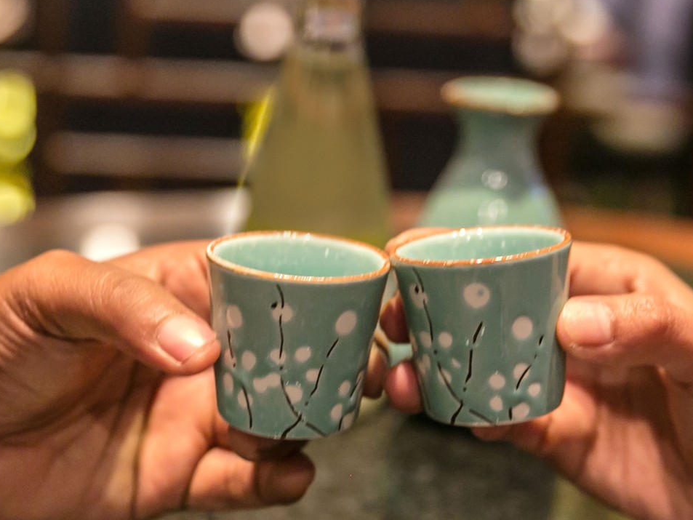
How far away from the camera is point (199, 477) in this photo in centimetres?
66

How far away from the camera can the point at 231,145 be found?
2.82 metres

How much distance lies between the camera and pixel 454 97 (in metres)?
0.83

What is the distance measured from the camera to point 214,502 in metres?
0.66

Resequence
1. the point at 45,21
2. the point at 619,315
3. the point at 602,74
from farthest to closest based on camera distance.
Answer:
the point at 602,74 → the point at 45,21 → the point at 619,315

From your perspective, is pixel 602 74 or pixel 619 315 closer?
pixel 619 315

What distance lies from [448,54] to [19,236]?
173 centimetres

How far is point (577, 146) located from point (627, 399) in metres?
2.73

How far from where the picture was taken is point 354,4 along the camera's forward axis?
32.7 inches

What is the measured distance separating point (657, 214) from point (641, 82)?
0.67 metres

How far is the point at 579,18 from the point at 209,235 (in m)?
2.10

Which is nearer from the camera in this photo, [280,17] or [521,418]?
[521,418]

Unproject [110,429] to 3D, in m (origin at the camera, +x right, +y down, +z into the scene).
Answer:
(-0.13, 0.09, 0.67)

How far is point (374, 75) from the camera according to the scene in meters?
2.82

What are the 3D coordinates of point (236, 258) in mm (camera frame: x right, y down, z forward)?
(-51, -1, 559)

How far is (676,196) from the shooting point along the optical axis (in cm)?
319

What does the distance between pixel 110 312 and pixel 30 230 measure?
0.75 metres

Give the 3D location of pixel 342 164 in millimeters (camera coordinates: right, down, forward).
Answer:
(-3, -70, 860)

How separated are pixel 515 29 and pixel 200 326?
7.73ft

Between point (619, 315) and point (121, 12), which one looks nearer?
point (619, 315)

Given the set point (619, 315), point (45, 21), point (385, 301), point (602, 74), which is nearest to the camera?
point (619, 315)

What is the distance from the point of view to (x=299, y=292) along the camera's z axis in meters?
0.51

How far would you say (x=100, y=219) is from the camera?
1.32 metres
